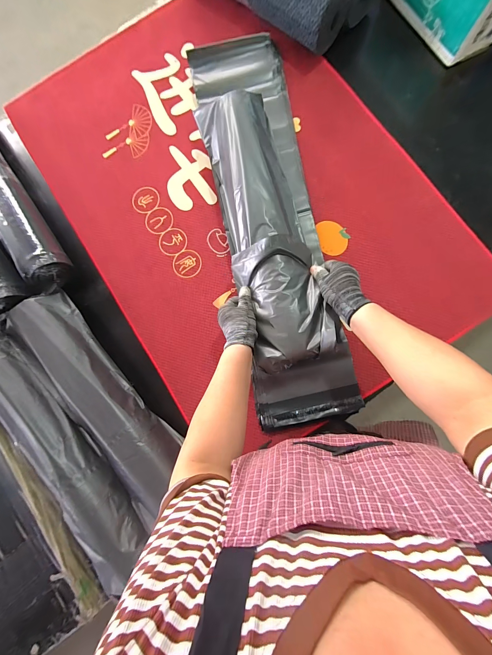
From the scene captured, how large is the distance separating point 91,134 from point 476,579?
3.237ft

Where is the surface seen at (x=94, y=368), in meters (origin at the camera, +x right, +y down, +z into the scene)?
(-0.323, 0.087, 0.557)

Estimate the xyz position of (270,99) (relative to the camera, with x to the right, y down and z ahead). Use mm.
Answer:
(59, -548, 627)

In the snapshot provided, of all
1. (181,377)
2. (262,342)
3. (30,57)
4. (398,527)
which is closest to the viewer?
(398,527)

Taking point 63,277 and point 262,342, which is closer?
point 262,342

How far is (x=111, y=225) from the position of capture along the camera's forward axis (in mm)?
649

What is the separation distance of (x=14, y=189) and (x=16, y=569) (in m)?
0.84

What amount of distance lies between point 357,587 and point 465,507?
0.383 feet

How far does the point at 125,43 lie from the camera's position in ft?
2.21

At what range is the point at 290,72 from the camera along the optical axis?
660 millimetres

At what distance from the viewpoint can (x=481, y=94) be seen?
0.64m

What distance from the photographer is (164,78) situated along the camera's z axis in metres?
0.67

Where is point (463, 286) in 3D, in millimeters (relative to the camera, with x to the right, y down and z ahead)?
(479, -90, 574)

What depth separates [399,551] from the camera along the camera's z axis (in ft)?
0.68

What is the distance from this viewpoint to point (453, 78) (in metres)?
0.64

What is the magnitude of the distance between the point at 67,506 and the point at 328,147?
95.4cm

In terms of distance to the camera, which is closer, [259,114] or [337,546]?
[337,546]

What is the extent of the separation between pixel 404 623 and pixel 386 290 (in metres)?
0.56

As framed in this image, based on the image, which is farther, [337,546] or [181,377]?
[181,377]

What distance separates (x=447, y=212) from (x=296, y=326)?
44.8 cm

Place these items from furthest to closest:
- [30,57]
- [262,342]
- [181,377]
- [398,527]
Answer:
1. [30,57]
2. [181,377]
3. [262,342]
4. [398,527]

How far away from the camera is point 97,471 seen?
530 mm

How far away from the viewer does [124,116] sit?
26.34 inches
